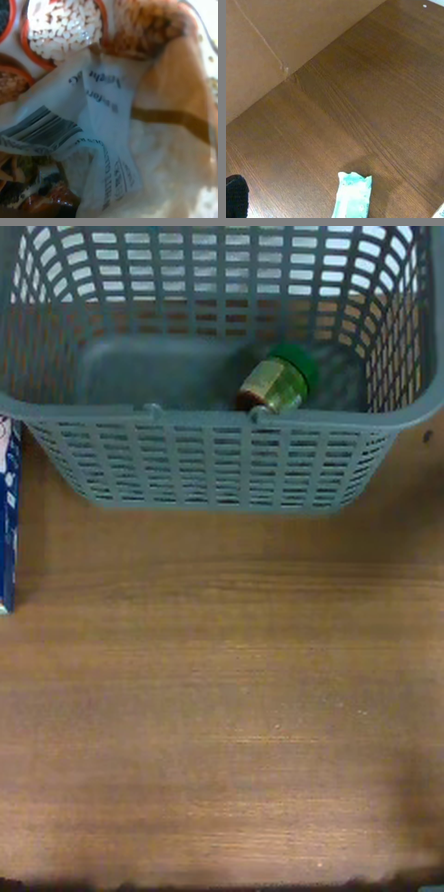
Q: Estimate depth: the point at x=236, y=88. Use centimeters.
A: 58.4
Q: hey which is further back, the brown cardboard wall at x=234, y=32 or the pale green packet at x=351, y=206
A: brown cardboard wall
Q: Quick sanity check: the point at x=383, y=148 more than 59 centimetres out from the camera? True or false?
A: False
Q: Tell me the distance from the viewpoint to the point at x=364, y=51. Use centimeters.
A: 61.7
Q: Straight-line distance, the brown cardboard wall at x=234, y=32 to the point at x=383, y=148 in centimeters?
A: 36.1
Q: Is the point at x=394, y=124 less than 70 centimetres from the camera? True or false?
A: True
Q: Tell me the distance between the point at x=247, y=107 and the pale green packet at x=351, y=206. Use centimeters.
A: 36.5
